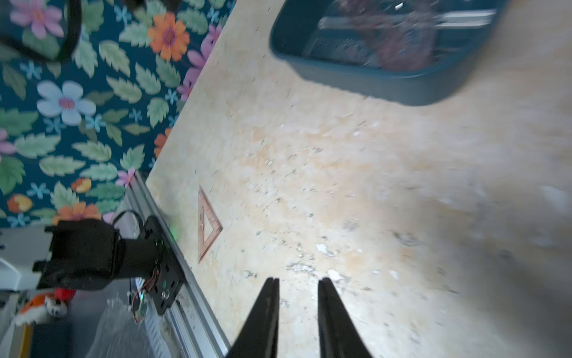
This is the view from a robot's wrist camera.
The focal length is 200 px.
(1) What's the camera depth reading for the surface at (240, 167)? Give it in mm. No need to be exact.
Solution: 343
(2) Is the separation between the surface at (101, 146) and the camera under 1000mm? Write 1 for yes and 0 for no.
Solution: 1
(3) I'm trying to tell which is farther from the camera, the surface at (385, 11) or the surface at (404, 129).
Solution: surface at (385, 11)
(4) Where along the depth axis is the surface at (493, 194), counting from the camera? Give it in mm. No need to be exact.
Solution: 160
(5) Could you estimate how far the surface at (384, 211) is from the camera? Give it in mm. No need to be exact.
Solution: 200
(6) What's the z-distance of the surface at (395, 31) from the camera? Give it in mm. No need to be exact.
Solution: 239
